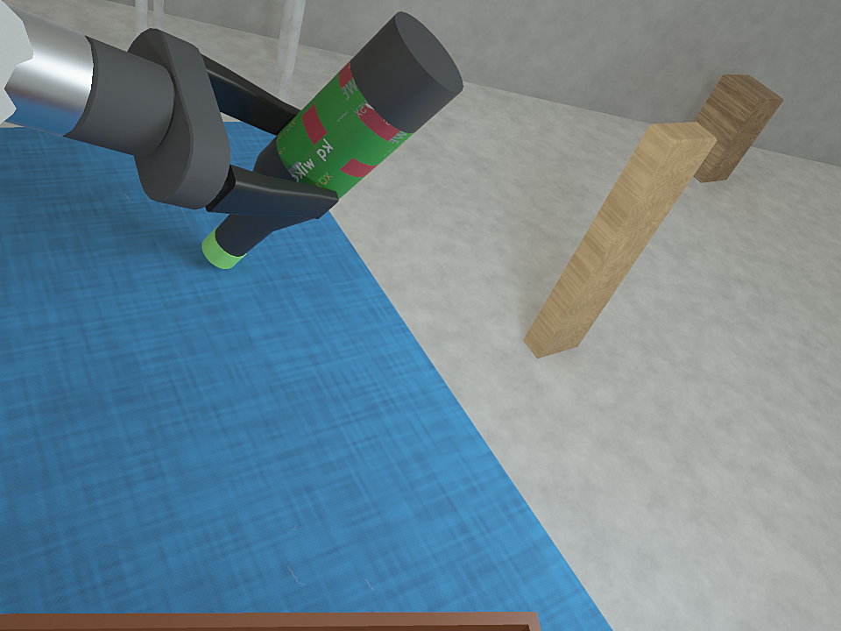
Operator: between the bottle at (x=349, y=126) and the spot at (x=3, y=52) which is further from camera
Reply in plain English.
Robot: Looks like the bottle at (x=349, y=126).
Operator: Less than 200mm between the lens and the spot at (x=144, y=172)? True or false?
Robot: false
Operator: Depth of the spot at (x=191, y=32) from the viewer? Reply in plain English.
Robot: It's 2261mm away.
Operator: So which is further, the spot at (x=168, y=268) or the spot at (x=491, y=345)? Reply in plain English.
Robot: Looks like the spot at (x=491, y=345).
